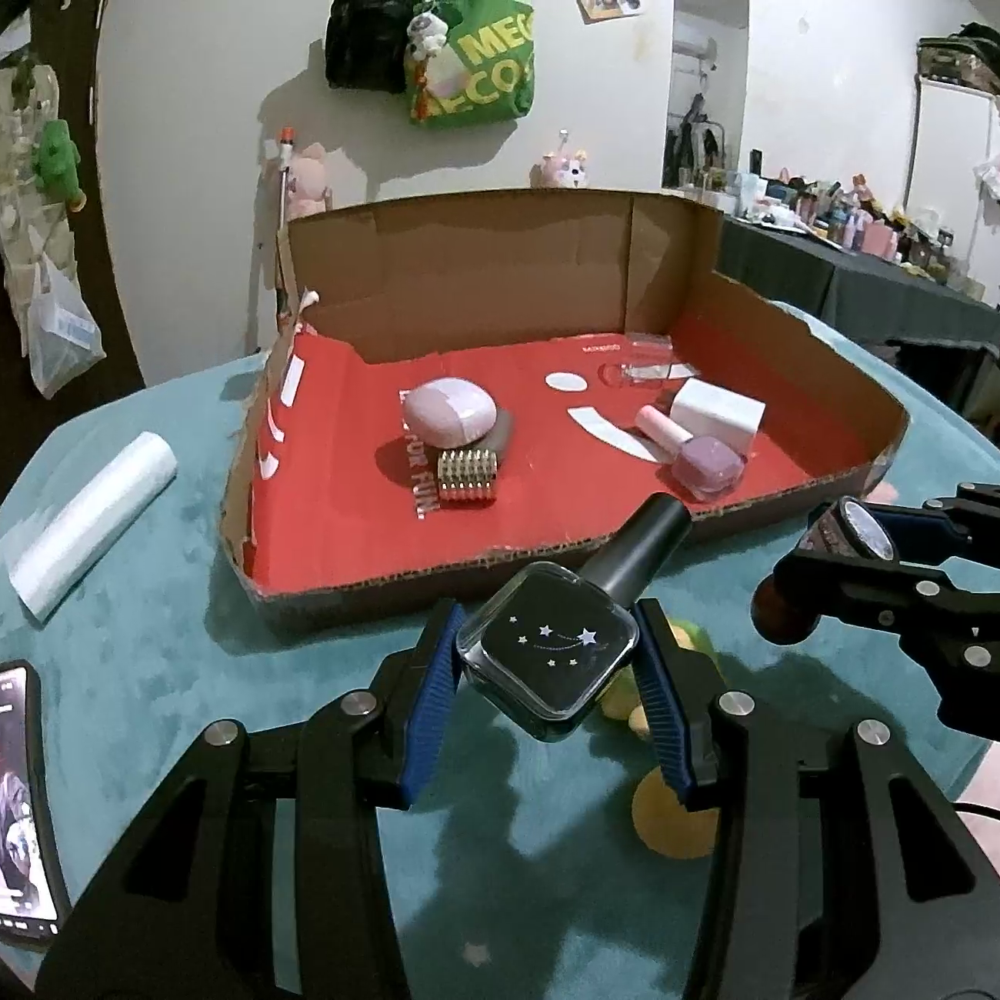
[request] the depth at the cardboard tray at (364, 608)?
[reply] 179 mm or so.
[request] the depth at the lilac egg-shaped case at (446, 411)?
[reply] 238 mm or so.
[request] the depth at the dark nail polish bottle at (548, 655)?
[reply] 100 mm or so.
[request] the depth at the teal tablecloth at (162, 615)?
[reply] 179 mm or so.
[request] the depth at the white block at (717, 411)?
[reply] 285 mm or so.
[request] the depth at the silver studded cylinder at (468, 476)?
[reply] 241 mm or so.
